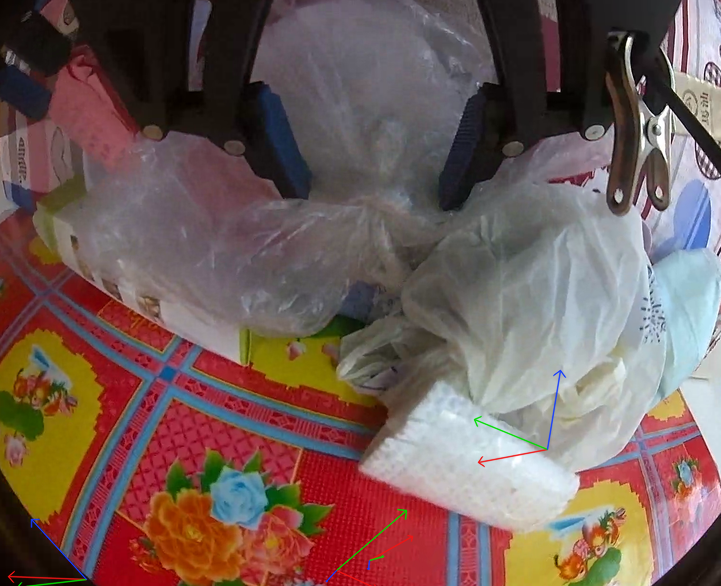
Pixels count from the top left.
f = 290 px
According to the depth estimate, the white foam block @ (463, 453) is 0.077 metres from the camera.
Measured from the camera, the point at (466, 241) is 0.094 metres away.
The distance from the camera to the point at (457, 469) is 0.077 metres.
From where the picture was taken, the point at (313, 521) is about 0.082 metres away.
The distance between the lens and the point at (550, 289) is 0.070 metres.
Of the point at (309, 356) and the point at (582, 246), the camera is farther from the point at (309, 356).
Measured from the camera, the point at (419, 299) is 0.098 metres away.
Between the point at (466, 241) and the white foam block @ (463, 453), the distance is 0.070 metres.
